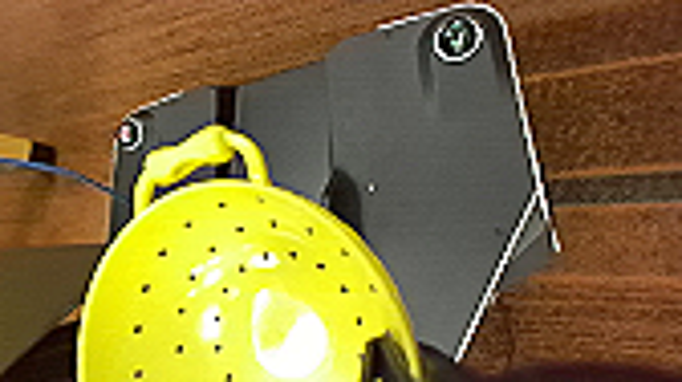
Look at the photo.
pixel (x=578, y=217) depth estimate: 597 mm
pixel (x=424, y=184)-to-pixel (x=310, y=172) depth gap: 83 mm
pixel (x=525, y=205) range from camera: 373 mm
